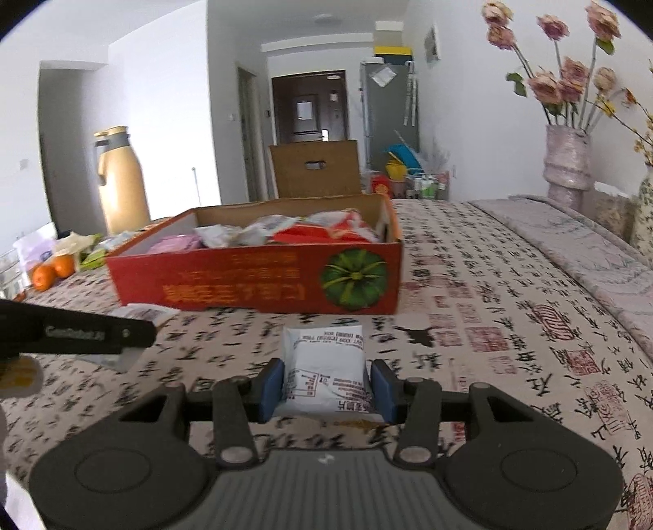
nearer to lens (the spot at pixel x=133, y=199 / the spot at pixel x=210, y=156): spot at pixel x=133, y=199
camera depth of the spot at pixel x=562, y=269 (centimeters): 33.0
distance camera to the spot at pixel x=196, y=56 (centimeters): 200.2
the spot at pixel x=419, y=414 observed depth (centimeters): 7.2
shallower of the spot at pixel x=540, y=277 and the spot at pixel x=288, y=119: spot at pixel x=540, y=277
